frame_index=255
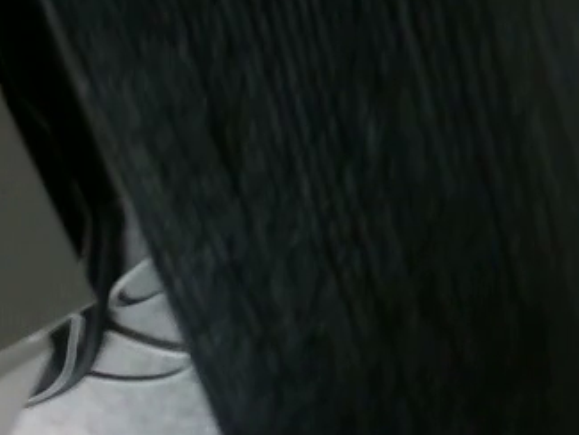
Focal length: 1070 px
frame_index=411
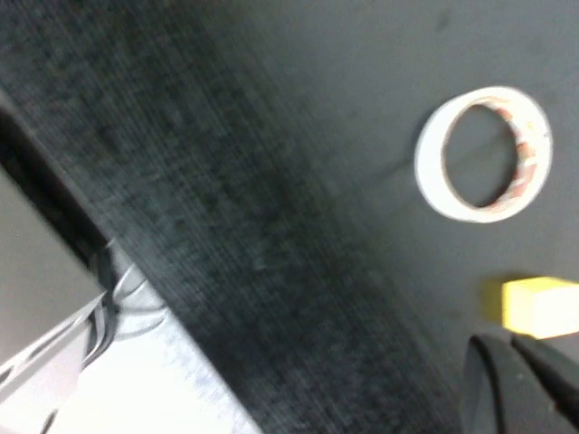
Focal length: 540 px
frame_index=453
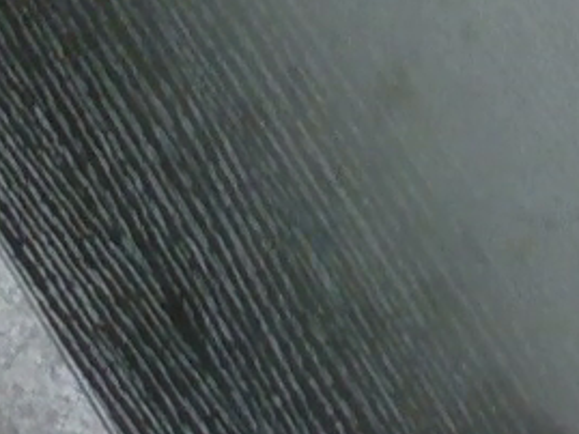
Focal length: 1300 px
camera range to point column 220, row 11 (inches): 17.2
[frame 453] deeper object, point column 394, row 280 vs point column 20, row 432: point column 20, row 432
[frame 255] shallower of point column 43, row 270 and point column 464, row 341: point column 464, row 341
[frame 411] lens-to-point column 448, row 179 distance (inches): 16.4
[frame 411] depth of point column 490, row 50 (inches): 16.2
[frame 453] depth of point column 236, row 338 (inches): 15.6
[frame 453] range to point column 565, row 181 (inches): 16.7
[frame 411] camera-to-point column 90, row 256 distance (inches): 41.5
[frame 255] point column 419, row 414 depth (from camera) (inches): 14.0
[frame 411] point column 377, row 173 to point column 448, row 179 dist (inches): 2.3
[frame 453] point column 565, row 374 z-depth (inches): 15.8
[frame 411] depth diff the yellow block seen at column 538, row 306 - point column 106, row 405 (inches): -29.5
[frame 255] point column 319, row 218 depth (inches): 13.5
